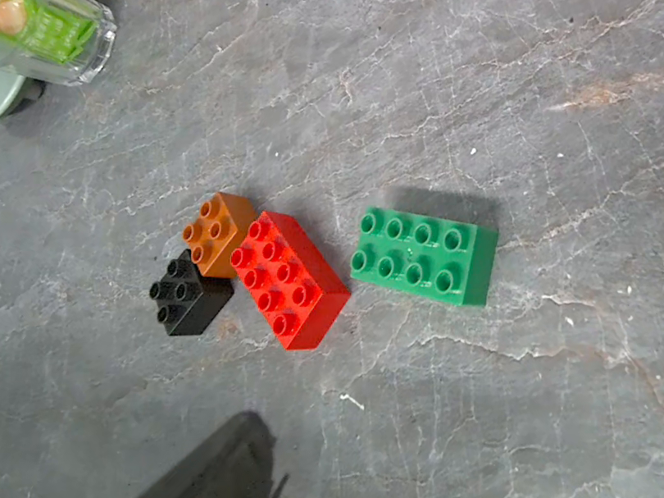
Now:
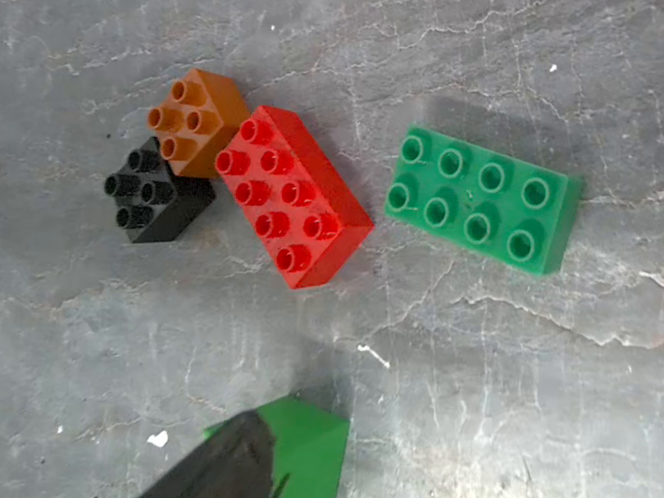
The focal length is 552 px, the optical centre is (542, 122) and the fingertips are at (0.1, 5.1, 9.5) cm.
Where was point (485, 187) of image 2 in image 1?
[418, 242]
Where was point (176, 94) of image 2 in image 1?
[203, 212]
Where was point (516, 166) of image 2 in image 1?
[440, 223]
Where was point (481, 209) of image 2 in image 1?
[417, 260]
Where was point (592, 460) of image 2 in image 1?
[517, 458]
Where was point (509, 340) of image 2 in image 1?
[451, 368]
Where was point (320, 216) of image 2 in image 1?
[305, 287]
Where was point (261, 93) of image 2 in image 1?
[268, 205]
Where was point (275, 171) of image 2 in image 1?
[272, 259]
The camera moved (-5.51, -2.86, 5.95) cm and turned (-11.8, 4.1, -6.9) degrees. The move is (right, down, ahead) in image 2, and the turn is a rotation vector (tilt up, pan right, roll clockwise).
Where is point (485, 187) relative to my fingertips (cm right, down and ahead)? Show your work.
Match in image 1: (418, 242)
Lens distortion: small
Without the rotation = (418, 242) rotated by (11.8, -4.1, 6.9) degrees = (372, 110)
Shift in x = 372 - 485 = -113 px
Pixels from centre = 372 - 542 = -170 px
Depth = (focal length * move right - pixels from centre * move ahead) / shift = (552 * (-5.51) - (-170) * 5.95) / (-113) = (-3041.52 - (-1011.5)) / (-113) = -2030.02 / (-113) = 18.0 cm
Right of the camera = (x - centre x) * depth / focal length = (485 - 542) * 18.0 / 552 = -1.9 cm
Down from the camera = (y - centre y) * depth / focal length = (187 - 122) * 18.0 / 552 = 2.1 cm
Offset = (right, down, depth) - fingertips = (-1.9, 2.1, 18.0) - (0.1, 5.1, 9.5) = (-2.0, -3.0, 8.5) cm
Is that point where the fingertips would close? no
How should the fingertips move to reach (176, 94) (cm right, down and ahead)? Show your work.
Match in image 1: (203, 212)
Lens distortion: small, but non-square pixels can throw off triangulation
Depth by eye ≈ 23.6 cm
Right of the camera = (x - centre x) * depth / focal length = (176 - 542) * 23.6 / 552 = -15.6 cm
Down from the camera = (y - centre y) * depth / focal length = (94 - 122) * 23.6 / 552 = -1.2 cm
Offset = (right, down, depth) - fingertips = (-15.6, -1.2, 23.6) - (0.1, 5.1, 9.5) = (-15.7, -6.3, 14.1) cm
Is that point where the fingertips would close? no
